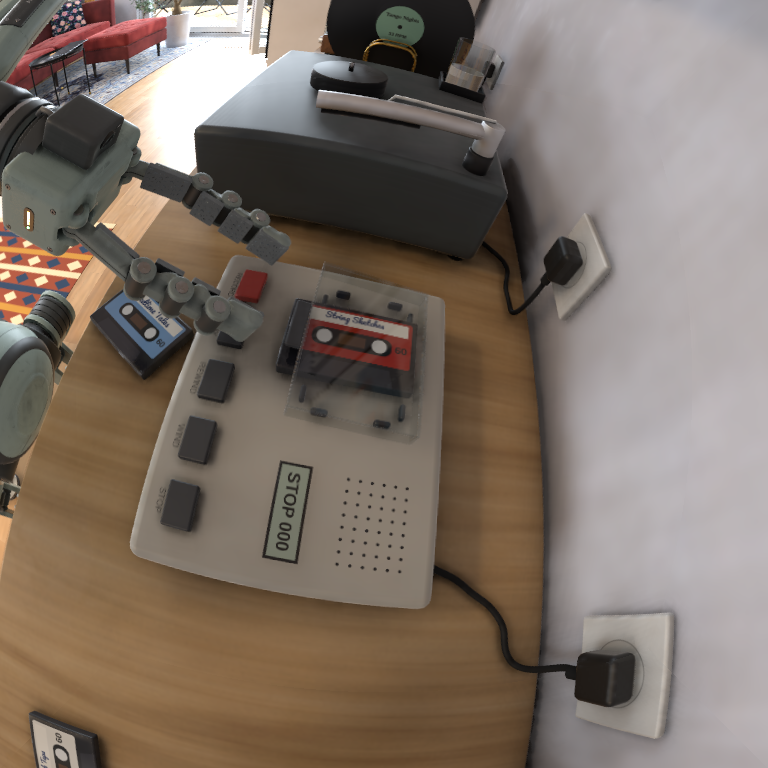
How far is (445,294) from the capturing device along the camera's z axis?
0.427m

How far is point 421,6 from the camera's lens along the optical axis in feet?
1.671

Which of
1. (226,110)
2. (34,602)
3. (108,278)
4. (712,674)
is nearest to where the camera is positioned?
(712,674)

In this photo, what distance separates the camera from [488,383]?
38.3cm

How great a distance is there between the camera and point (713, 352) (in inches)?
7.21

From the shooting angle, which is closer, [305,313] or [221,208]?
[221,208]

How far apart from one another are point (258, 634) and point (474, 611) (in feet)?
0.555

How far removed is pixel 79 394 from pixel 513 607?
423 millimetres

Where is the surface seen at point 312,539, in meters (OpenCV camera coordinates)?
(-0.044, 0.096, 0.227)

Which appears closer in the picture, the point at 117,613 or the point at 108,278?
the point at 117,613

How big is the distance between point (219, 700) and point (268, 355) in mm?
264

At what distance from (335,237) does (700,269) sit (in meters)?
0.370

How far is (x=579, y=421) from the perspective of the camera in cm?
31.8

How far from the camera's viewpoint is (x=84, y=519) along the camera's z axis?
23.5 cm

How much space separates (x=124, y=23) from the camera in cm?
190.8

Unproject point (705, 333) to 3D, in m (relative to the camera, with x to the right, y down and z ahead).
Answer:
(0.206, -0.032, 0.191)

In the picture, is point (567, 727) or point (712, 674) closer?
point (712, 674)

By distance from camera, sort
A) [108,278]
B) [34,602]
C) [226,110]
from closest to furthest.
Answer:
[34,602] → [226,110] → [108,278]

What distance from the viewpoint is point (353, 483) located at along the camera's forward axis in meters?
0.250

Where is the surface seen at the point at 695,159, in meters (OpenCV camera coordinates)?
(0.234, -0.168, 0.194)

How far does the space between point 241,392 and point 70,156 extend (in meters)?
0.189

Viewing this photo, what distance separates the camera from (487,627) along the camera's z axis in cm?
27.1

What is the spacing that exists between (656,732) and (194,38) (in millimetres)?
5306
